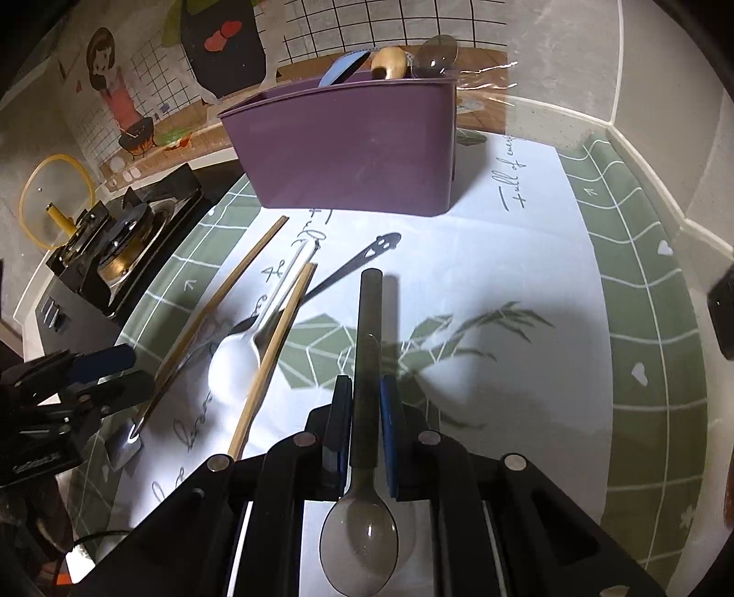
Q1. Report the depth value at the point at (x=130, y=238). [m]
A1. 0.25 m

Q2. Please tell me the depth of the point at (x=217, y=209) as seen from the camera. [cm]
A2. 27 cm

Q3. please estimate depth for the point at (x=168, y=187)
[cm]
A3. 27 cm

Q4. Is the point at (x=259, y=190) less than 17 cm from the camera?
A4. no

